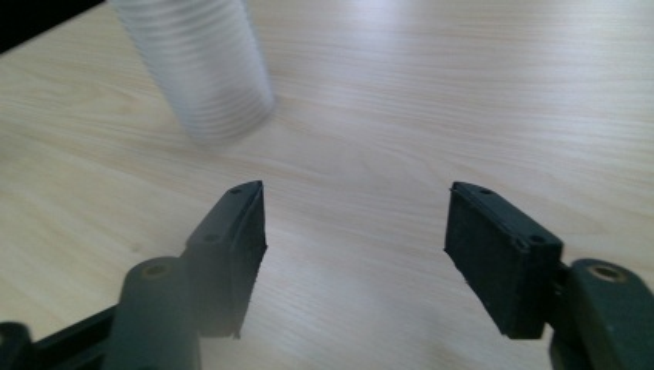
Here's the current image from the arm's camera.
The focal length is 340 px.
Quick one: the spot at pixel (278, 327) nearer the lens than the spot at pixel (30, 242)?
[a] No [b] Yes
[b]
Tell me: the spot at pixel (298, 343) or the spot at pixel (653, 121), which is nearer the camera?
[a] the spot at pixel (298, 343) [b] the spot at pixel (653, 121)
[a]
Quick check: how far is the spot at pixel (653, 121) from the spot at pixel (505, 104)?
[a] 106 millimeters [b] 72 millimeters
[b]
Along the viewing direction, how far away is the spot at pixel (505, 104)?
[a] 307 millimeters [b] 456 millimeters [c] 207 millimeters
[c]
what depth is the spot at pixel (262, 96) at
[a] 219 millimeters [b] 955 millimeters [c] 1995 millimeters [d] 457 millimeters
[a]
